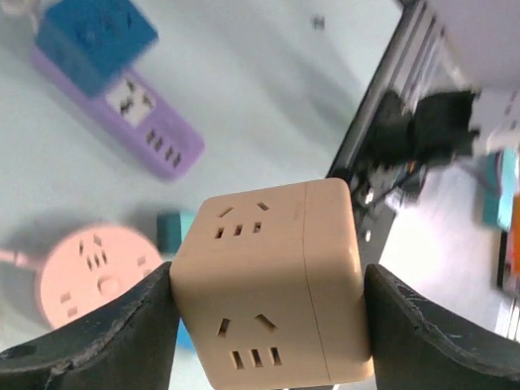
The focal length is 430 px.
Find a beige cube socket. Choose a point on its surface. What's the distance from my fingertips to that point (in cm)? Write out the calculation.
Where the fingertips would meet: pixel (275, 273), depth: about 14.9 cm
Beige cube socket: pixel (265, 265), depth: about 12.2 cm
Forward = object depth - fingertip depth = 12.2 - 14.9 = -2.7 cm
Right of the fingertips: about -0.2 cm
Down from the fingertips: about -0.5 cm
Distance = sqrt(forward^2 + right^2 + down^2) = sqrt((-2.7)^2 + (-0.2)^2 + (-0.5)^2) = 2.8 cm
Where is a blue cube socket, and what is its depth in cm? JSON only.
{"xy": [96, 33], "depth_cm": 30.0}
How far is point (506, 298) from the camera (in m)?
0.832
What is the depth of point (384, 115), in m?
0.619
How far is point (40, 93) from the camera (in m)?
0.357
